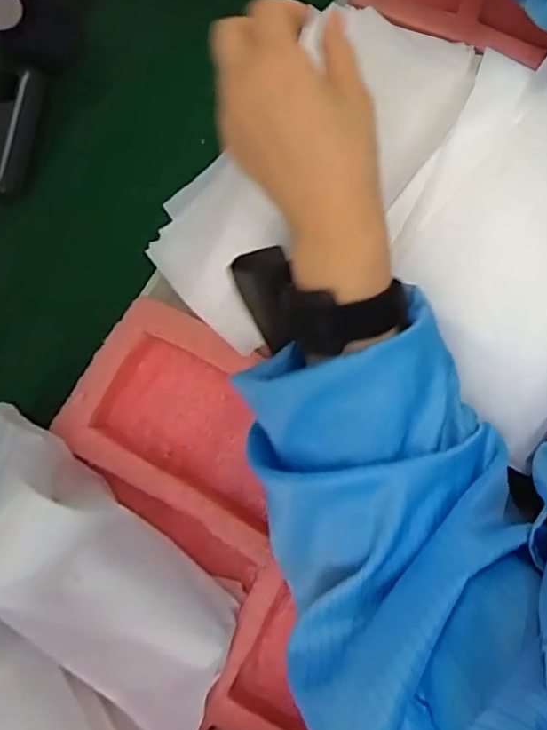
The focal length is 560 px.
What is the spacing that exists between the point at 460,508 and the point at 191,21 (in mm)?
442

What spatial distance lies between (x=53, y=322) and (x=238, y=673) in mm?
253

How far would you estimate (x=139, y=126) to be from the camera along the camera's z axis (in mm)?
484

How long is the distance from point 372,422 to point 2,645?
0.212 metres

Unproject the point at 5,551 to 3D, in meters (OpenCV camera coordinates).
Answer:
(-0.126, 0.083, 0.365)

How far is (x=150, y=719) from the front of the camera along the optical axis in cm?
36.5

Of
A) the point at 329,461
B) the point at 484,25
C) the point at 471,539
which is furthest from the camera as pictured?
the point at 484,25

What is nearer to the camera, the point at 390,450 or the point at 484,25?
the point at 390,450

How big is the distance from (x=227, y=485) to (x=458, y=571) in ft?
0.574

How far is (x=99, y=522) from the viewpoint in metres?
0.376

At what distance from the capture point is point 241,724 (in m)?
0.383

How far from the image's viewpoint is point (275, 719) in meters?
0.386

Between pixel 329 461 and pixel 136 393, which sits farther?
pixel 136 393

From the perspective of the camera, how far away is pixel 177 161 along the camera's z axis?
0.491 metres

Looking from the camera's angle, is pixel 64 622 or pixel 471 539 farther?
pixel 64 622

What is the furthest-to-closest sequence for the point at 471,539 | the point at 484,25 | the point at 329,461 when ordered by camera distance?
1. the point at 484,25
2. the point at 329,461
3. the point at 471,539

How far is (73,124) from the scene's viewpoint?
0.475 metres

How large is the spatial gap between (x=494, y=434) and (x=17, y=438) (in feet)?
0.885

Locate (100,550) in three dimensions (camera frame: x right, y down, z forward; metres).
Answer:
(-0.084, 0.089, 0.376)

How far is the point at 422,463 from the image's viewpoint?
0.928ft

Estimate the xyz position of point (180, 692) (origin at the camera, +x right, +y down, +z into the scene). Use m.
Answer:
(-0.036, 0.157, 0.363)

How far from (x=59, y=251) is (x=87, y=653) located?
0.265m

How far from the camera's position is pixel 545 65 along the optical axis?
308mm
